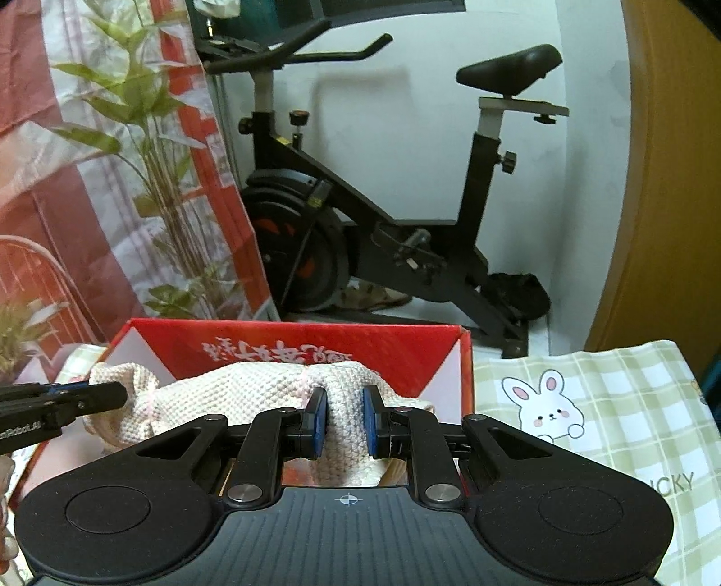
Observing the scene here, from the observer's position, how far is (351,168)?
1.07 metres

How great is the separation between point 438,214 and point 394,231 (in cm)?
44.7

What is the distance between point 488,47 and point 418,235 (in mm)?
641

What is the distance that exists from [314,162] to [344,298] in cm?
48.4

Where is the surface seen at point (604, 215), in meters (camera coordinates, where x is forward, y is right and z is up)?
(0.495, 0.510, 0.197)

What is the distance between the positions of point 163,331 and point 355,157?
962mm

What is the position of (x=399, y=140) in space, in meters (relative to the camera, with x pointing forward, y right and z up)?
(0.951, 0.170, 0.554)

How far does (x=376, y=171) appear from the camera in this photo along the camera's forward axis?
1048 millimetres

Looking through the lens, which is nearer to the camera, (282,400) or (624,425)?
(282,400)

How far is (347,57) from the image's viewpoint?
76.8 cm

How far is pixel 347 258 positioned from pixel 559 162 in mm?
730

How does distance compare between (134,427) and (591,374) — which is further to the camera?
(591,374)

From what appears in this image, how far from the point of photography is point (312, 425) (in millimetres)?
97

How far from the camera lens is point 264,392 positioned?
0.15m

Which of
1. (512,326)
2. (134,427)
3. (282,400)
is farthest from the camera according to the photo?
(512,326)

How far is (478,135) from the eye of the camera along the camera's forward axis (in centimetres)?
61.7

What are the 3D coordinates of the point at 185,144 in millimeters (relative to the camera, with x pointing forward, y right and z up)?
(650, -374, 403)

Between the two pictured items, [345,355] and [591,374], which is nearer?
[345,355]

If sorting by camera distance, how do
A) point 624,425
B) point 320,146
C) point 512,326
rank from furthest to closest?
point 320,146 → point 512,326 → point 624,425

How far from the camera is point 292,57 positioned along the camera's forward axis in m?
0.79

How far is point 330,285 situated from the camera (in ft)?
3.49

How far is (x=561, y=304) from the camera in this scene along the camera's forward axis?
83.9 centimetres

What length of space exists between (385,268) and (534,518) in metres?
0.97
